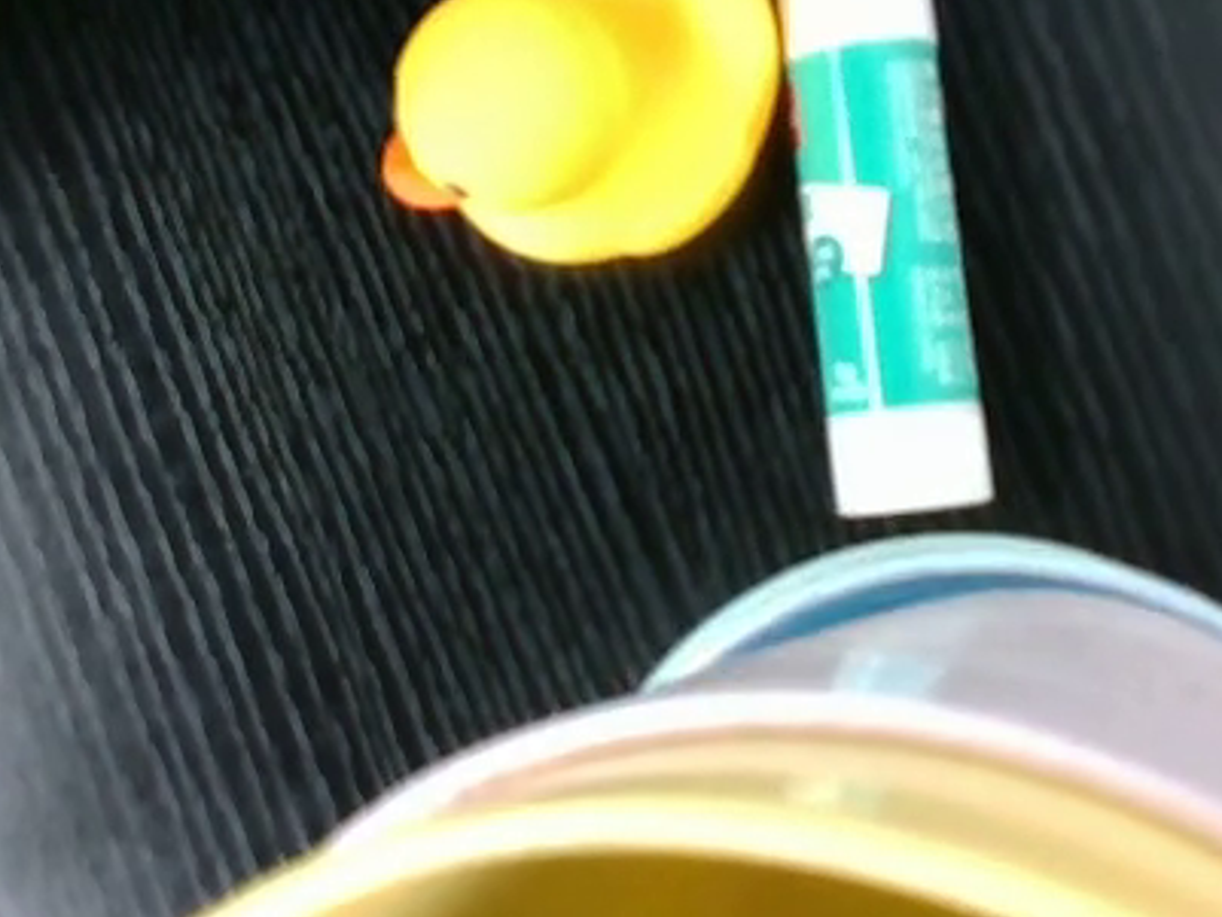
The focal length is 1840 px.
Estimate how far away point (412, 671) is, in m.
0.273
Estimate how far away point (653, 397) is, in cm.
27.1
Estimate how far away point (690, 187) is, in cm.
24.9
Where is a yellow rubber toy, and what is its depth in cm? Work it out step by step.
Pixel: (586, 92)
Endpoints: (434, 11), (756, 155)
Apparent span = sqrt((756 - 434)^2 + (155 - 11)^2) = 353 px
Physical span ≈ 4.9 cm
Depth = focal length * physical span / apparent span = 1840 * 4.9 / 353 = 25.5 cm
